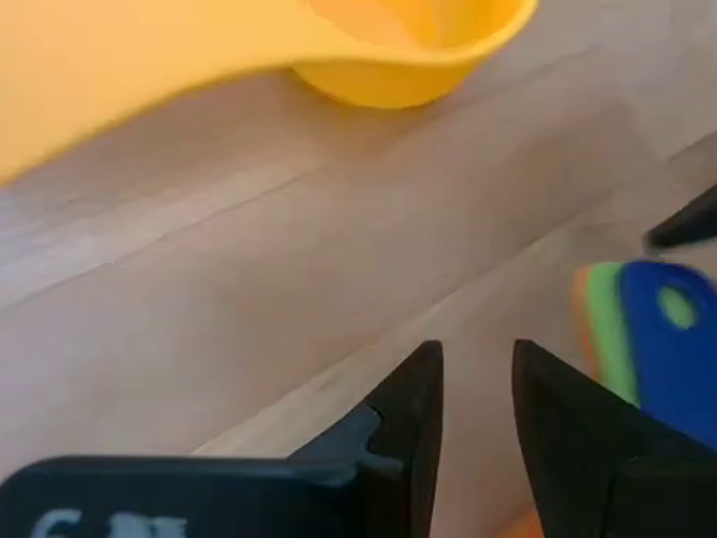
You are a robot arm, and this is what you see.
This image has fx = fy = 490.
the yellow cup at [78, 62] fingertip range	95 mm
